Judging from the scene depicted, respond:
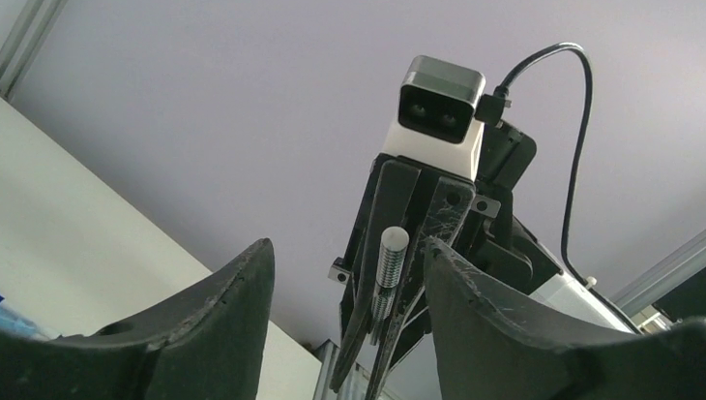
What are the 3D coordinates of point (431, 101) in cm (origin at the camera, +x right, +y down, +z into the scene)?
(4.2, -5.3, 22.2)

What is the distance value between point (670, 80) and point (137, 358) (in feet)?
2.549

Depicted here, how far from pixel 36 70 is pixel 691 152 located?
3.493ft

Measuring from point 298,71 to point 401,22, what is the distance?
0.175 m

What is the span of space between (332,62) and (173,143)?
11.99 inches

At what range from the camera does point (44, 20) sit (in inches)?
25.52

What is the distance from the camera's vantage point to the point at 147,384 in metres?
0.057

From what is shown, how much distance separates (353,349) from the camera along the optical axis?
199mm

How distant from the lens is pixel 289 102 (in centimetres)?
67.2

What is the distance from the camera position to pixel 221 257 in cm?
76.5

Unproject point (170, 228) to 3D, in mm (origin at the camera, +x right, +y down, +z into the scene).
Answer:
(-332, 51, 754)

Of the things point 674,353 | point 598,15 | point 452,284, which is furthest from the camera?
point 598,15

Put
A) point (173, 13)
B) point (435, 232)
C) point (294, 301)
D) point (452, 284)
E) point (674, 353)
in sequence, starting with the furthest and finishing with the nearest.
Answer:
point (294, 301) > point (173, 13) > point (435, 232) > point (452, 284) > point (674, 353)

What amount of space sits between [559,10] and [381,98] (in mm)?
286

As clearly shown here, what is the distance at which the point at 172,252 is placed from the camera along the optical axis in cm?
67.5

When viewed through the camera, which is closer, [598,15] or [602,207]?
[598,15]

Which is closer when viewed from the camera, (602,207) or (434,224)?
(434,224)

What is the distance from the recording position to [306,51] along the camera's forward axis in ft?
2.120

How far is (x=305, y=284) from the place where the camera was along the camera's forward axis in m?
0.772

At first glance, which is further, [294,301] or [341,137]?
[294,301]

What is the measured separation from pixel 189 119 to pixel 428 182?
57.0 centimetres

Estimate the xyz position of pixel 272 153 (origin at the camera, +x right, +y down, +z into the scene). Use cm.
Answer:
(-13.6, -7.8, 70.1)

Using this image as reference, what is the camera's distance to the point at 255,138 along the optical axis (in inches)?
27.35
